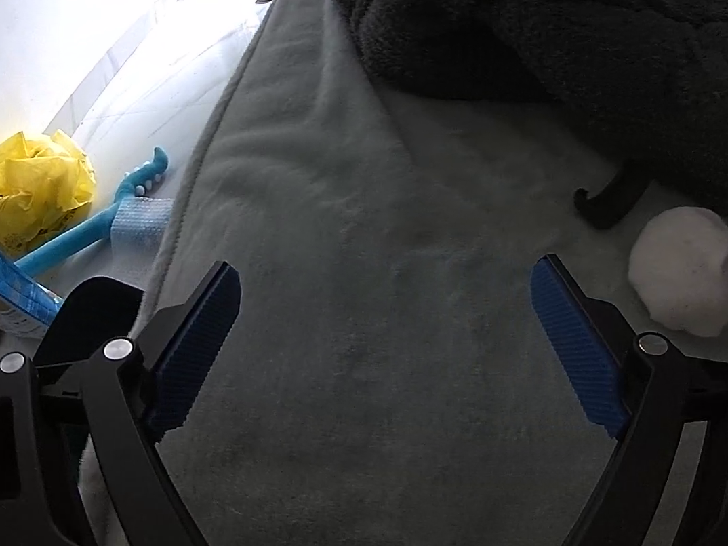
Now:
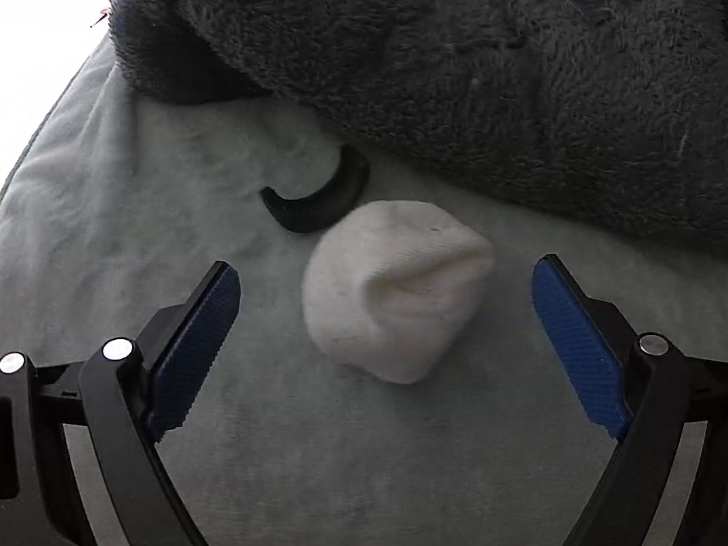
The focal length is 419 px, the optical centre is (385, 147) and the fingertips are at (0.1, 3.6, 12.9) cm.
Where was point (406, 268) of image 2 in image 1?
out of view
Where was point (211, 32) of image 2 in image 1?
[533, 42]
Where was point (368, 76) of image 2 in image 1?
[662, 106]
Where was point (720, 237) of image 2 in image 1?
out of view
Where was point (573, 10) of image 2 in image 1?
out of view
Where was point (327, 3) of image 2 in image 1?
[634, 40]
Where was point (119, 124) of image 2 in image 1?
[377, 110]
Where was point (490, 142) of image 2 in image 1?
out of view
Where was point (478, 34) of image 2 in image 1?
[727, 86]
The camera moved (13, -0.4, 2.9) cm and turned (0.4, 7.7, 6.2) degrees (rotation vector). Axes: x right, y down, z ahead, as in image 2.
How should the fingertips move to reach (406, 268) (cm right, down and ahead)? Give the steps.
In image 1: out of view, so can't triangulate
Depth ≈ 11.8 cm
Right of the camera = (x − centre x) × depth ÷ focal length = (406 − 385) × 11.8 ÷ 419 = 0.6 cm
Down from the camera = (y − centre y) × depth ÷ focal length = (268 − 147) × 11.8 ÷ 419 = 3.4 cm
From the fingertips = (right, down, depth) − fingertips = (0.6, 3.4, 11.8) − (0.1, 3.6, 12.9) = (0.5, -0.2, -1.1) cm
Between the fingers? yes
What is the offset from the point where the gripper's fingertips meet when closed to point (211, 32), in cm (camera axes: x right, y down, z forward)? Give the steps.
In image 1: (533, 42)
Lens distortion: too large to triangulate
Depth ≈ 19.0 cm
Right of the camera ≈ -8.7 cm
Down from the camera ≈ -5.7 cm
From the fingertips = (right, down, depth) − fingertips = (-8.7, -5.7, 19.0) − (0.1, 3.6, 12.9) = (-8.8, -9.3, 6.1) cm
Between the fingers? no
